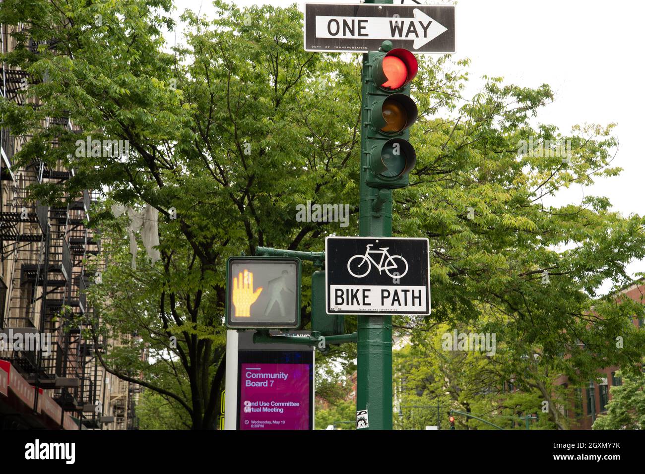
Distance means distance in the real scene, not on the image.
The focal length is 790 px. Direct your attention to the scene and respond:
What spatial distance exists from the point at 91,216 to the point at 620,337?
13456mm

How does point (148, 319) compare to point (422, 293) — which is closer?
point (422, 293)

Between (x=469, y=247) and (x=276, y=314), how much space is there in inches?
501

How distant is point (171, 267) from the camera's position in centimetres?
2522

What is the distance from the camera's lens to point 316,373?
1486 inches

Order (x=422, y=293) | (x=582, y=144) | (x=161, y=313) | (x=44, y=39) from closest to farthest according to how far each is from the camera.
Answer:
(x=422, y=293)
(x=44, y=39)
(x=582, y=144)
(x=161, y=313)

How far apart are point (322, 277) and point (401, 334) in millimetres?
18760

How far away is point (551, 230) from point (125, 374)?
876 inches

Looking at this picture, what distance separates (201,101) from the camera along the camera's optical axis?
725 inches

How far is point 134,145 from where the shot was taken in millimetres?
17516

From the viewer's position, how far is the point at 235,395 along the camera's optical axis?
1294 centimetres

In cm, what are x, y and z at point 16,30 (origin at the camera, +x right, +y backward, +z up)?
(-970, -2489, 653)

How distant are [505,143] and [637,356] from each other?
635cm

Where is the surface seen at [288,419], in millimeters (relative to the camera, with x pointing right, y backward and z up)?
(-565, -13062, -3033)

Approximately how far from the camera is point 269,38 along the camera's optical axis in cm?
1802

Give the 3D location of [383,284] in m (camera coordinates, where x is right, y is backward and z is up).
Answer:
(0.44, -5.61, -0.34)

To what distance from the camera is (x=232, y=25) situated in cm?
1908

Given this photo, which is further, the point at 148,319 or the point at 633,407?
the point at 633,407

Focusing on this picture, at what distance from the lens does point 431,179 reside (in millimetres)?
17656

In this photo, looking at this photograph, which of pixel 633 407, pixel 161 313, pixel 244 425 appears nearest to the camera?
pixel 244 425

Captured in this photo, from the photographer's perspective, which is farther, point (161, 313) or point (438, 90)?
point (161, 313)

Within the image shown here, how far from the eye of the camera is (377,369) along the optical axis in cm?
556

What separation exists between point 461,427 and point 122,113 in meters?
41.6
